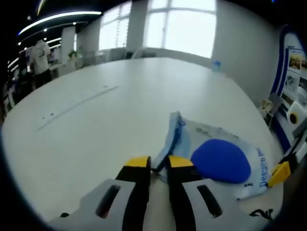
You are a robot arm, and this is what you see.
What is the range offset of the white table located at x=95, y=120 behind the spot at pixel x=216, y=144? Measure in centimeters. Reply in plain English. The white table located at x=95, y=120 sits 3.6 centimetres further back.
Quick one: depth of the small blue cup located at x=215, y=65? Measure in centimeters. Reply in plain English. Approximately 108.4 centimetres.
Is the white plastic bag located at x=215, y=154 farther from the camera than the spot at pixel x=199, y=33? (Y/N) N
In this picture, how far from the camera is the spot at pixel x=141, y=45? Measure in centimeters. Reply in plain English. 224.9 centimetres.
am i right that the spot at pixel x=82, y=177 is further from camera than the spot at pixel x=153, y=144
(Y/N) N
Please give distance of the white plastic bag located at x=215, y=154 from the small blue cup located at x=215, y=65. Measure in centimeters. Reply in plain English. 137.7 centimetres
